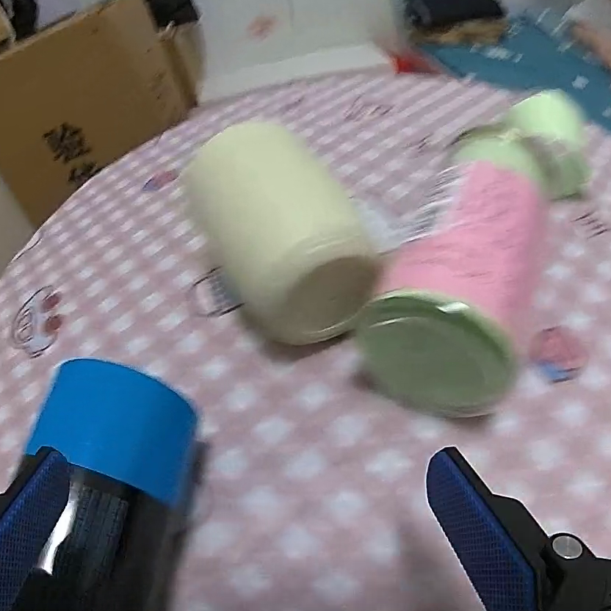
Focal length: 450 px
If I push the cardboard box at (78, 94) from its right side, will it move toward the centre or away from the centre of the photo?
away from the centre
If the cream tumbler at (282, 227) and the green lid at (432, 352) traded places, would the green lid at (432, 352) then be on the right or left of the cream tumbler at (282, 227) in the photo?
left
If a person described the green lid at (432, 352) as being to the left of the cream tumbler at (282, 227) here, did they make an error?
yes
